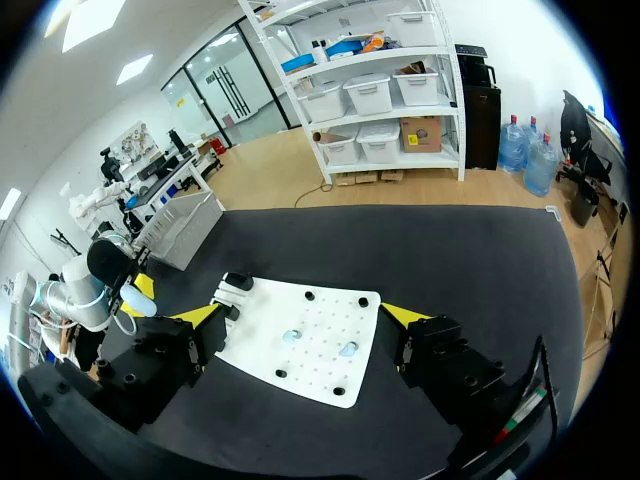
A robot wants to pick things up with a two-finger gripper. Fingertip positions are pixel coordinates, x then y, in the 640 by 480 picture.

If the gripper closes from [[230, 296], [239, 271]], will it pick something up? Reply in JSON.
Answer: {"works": true}

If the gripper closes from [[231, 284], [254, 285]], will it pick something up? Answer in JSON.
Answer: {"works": false, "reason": "too_narrow"}

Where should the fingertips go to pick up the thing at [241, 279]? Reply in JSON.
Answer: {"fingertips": [[225, 284], [263, 279]]}

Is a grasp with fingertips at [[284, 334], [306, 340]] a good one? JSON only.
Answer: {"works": true}

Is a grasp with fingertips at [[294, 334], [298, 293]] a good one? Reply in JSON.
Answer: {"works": false, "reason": "finger_hits_object"}

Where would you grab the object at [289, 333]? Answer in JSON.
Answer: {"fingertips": [[275, 342], [316, 332]]}

